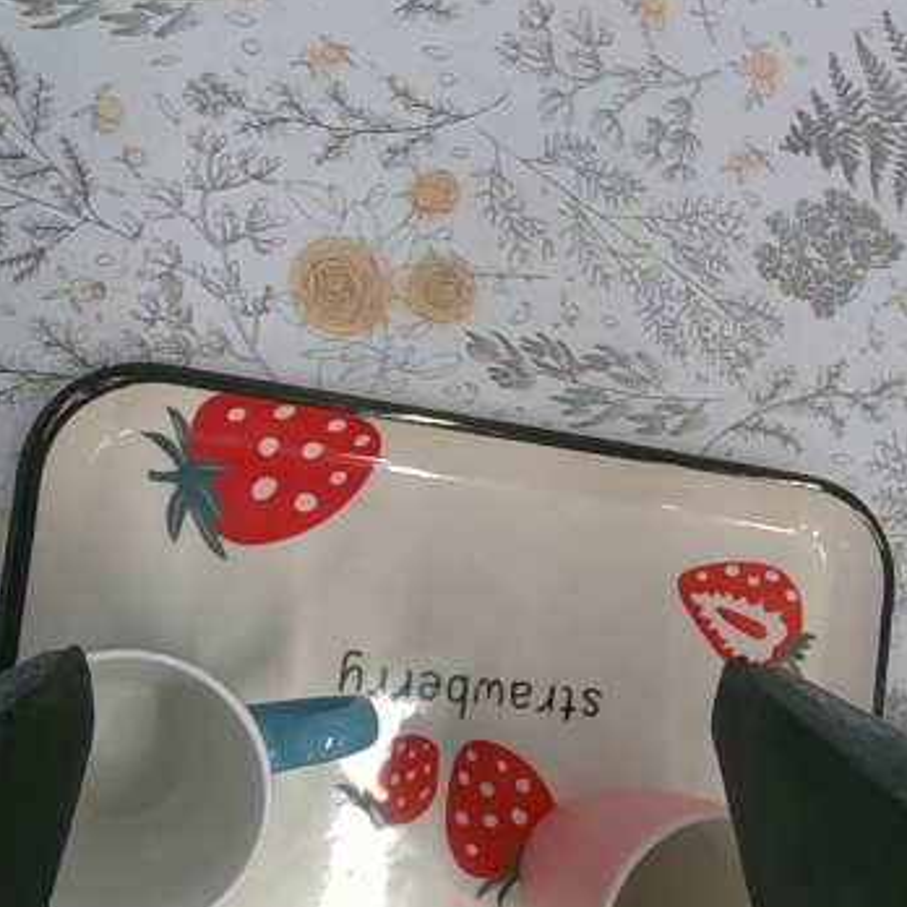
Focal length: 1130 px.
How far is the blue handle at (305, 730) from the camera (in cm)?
34.4
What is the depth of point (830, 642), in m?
0.480
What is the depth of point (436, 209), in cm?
45.0
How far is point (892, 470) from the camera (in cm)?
49.9
